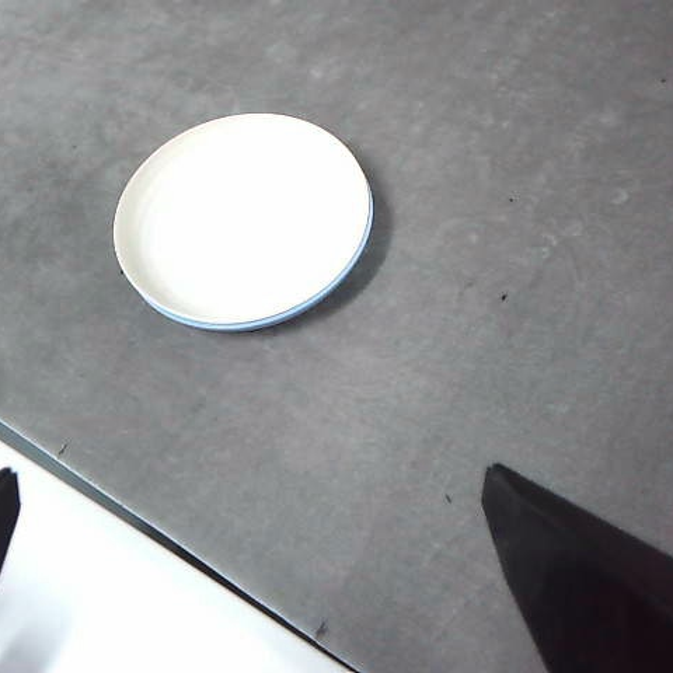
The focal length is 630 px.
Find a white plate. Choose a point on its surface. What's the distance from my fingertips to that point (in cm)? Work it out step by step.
Where the fingertips would meet: at (256, 486), depth: about 12.3 cm
White plate: at (244, 216), depth: about 51.8 cm
Ahead = object depth - fingertip depth = 51.8 - 12.3 = 39.5 cm
Right of the fingertips: about -0.6 cm
Down from the fingertips: about -12.7 cm
Distance = sqrt(ahead^2 + right^2 + down^2) = sqrt(39.5^2 + (-0.6)^2 + (-12.7)^2) = 41.5 cm
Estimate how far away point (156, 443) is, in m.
0.446
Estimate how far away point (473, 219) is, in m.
0.476
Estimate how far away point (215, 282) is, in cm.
49.0
